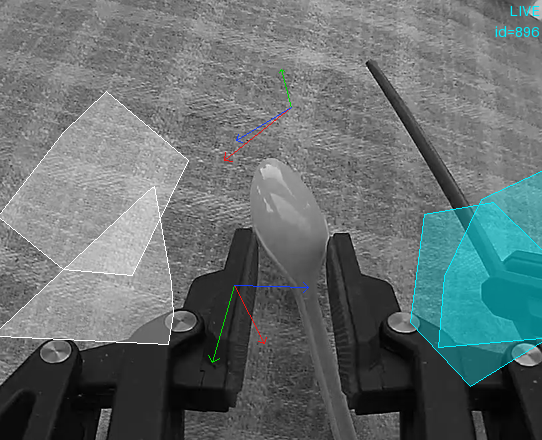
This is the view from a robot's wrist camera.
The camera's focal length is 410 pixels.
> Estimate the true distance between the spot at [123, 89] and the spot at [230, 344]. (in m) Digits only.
0.113
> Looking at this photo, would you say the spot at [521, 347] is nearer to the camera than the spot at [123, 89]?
yes
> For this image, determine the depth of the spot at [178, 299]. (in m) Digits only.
0.132
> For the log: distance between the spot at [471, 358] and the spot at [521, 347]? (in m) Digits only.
0.011
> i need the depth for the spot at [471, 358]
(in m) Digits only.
0.076
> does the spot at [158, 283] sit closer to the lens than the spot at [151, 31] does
yes
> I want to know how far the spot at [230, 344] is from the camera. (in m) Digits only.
0.081
